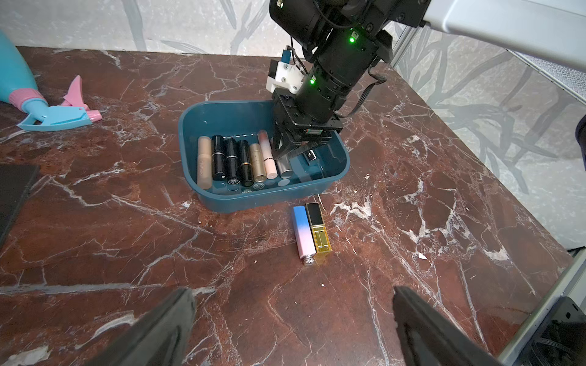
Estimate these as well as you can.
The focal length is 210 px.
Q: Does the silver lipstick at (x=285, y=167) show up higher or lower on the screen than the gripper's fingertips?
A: higher
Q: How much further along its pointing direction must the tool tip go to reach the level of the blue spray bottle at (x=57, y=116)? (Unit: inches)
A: approximately 9.3 in
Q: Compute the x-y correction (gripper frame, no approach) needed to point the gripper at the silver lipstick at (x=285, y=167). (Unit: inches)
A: 0.4 in left and 2.0 in down
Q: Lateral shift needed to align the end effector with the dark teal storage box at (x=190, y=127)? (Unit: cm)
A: 15.3 cm left
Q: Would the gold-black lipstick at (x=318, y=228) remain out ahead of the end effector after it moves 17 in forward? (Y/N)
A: N
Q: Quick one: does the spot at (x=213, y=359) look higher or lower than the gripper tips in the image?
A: lower
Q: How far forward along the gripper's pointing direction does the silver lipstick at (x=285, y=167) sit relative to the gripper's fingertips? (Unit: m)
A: approximately 0.261 m
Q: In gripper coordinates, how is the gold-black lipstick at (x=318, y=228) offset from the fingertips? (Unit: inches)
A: 1.6 in right, 4.2 in down and 7.1 in forward
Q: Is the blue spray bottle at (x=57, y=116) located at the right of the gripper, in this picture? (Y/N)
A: N
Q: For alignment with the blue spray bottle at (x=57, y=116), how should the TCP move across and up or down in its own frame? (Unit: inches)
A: 13.1 in left and 1.4 in up
